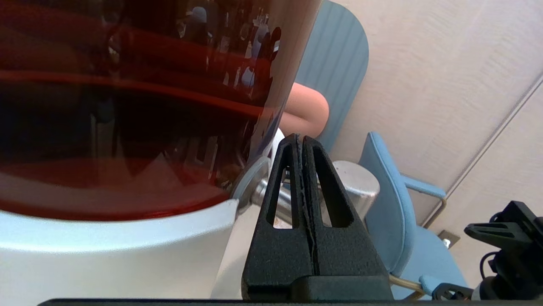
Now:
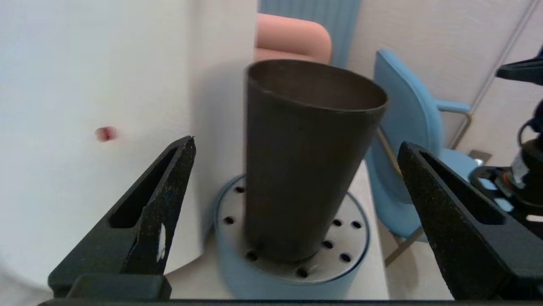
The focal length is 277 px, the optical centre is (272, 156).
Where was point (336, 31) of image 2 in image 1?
[335, 101]
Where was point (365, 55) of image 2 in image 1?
[357, 127]
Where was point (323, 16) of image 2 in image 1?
[326, 86]
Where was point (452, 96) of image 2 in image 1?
[431, 179]
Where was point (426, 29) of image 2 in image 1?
[416, 116]
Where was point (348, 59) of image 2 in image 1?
[342, 127]
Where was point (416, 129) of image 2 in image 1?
[393, 224]
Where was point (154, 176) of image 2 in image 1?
on the gripper
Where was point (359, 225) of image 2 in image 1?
out of view
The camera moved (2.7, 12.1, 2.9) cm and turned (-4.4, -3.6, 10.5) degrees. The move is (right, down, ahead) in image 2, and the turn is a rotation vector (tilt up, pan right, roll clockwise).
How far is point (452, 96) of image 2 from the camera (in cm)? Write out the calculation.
In image 1: (431, 179)
Lens distortion: small
With the camera's turn undone = (431, 179) rotated by (4.4, 3.6, -10.5) degrees = (455, 126)
Disparity in y = 126 - 96 = 30 px
Pixels from centre = 126 - 156 = -30 px
Depth = (focal length * move down - pixels from centre * move ahead) / disparity = (277 * 12.1 - (-30) * 2.9) / 30 = (3351.7 - (-87)) / 30 = 3438.7 / 30 = 114.6 cm
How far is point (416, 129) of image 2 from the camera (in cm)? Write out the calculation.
In image 1: (393, 224)
Lens distortion: small
With the camera's turn undone = (393, 224) rotated by (4.4, 3.6, -10.5) degrees = (421, 179)
Disparity in y = 179 - 129 = 50 px
Pixels from centre = 179 - 156 = 23 px
Depth = (focal length * move down - pixels from centre * move ahead) / disparity = (277 * 12.1 - 23 * 2.9) / 50 = (3351.7 - 66.7) / 50 = 3285 / 50 = 65.7 cm
